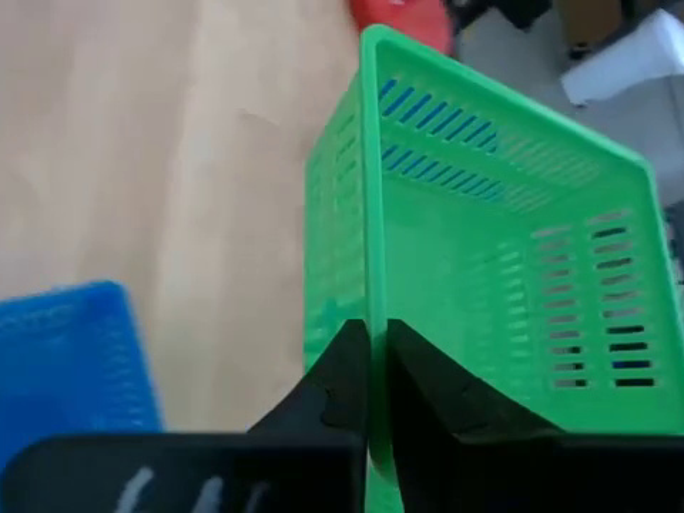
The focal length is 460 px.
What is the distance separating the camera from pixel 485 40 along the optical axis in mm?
2455

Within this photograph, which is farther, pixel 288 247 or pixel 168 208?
pixel 288 247

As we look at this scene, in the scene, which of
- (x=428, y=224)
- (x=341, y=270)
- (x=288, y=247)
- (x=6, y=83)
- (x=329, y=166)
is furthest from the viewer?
(x=288, y=247)

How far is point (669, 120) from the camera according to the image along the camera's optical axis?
11.509 ft

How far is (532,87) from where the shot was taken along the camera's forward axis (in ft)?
8.708

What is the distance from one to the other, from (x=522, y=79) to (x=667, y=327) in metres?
2.769

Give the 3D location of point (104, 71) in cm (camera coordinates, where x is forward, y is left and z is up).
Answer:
(31.2, 16.4, 12.7)

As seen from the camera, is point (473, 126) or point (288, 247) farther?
point (288, 247)

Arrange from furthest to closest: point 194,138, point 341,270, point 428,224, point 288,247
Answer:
point 288,247 → point 194,138 → point 428,224 → point 341,270

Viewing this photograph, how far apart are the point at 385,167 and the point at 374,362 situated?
0.117 metres

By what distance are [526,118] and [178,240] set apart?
23.5 centimetres

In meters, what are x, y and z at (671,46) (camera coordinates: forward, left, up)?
(2.515, -1.769, 1.130)

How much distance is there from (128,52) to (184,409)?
0.254m

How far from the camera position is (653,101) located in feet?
11.261

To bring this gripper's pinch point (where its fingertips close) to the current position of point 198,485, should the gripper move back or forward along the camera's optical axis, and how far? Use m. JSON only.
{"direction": "back", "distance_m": 0.074}

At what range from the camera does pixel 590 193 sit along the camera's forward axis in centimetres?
21.5

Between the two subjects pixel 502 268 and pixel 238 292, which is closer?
pixel 502 268

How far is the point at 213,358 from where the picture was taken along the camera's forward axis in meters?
0.312

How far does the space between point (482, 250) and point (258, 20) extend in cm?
31.8

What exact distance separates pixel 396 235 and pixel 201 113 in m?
0.231

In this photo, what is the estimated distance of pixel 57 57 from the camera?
0.295 metres

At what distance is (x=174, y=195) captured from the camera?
12.70 inches

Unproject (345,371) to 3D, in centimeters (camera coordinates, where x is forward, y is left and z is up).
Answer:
(7.6, 0.0, -1.9)

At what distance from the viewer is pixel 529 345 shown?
212mm

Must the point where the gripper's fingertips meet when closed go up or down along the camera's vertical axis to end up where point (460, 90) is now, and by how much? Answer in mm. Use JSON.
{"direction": "up", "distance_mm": 76}

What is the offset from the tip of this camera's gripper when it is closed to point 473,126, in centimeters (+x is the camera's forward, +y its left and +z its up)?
(6.7, -4.2, 6.8)

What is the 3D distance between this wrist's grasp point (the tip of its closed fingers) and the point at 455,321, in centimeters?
9.6
